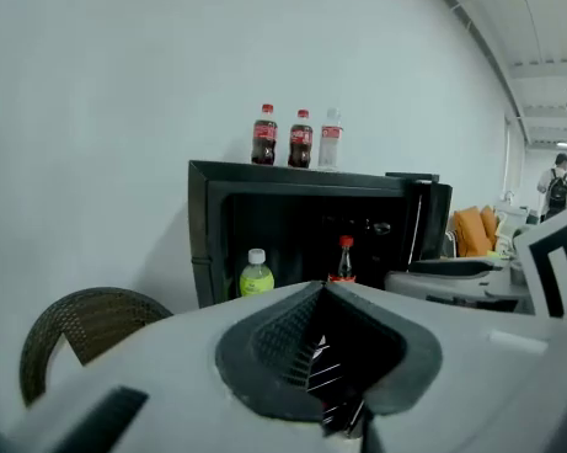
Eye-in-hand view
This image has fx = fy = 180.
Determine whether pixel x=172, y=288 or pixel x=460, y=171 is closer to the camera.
pixel x=172, y=288
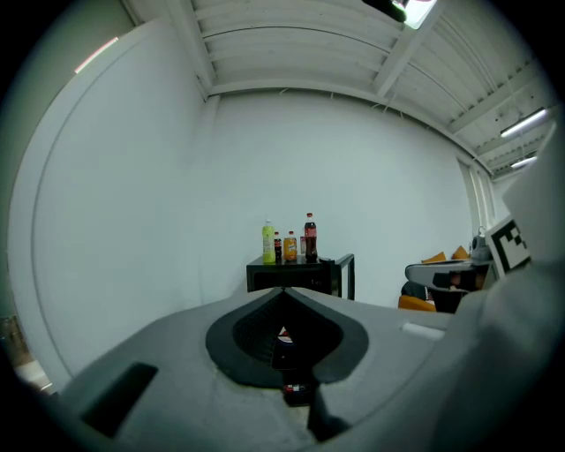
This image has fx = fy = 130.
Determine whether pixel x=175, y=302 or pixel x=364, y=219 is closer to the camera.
pixel x=175, y=302
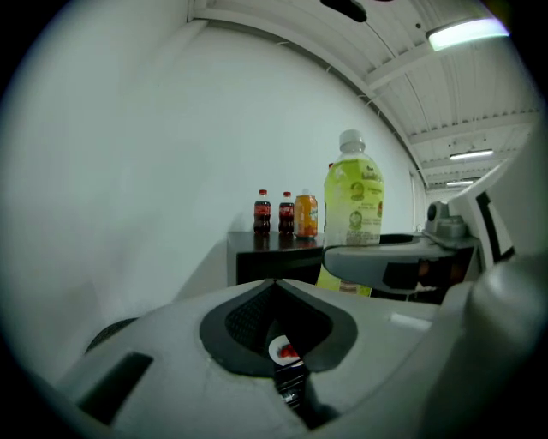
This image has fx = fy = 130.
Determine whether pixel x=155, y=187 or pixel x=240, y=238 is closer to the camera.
pixel x=240, y=238
